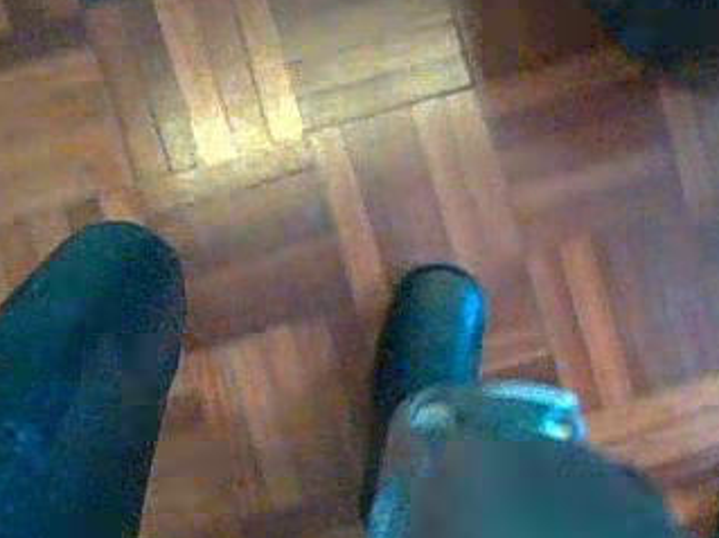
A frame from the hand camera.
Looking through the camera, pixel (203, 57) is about 25.2 inches away.
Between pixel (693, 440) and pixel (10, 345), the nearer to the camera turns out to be pixel (10, 345).
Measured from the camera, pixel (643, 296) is 25.3 inches away.
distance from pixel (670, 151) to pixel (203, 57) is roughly 13.3 inches
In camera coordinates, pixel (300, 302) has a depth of 25.4 inches.
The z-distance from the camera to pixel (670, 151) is 25.3 inches.
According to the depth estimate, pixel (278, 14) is 25.1 inches from the camera.
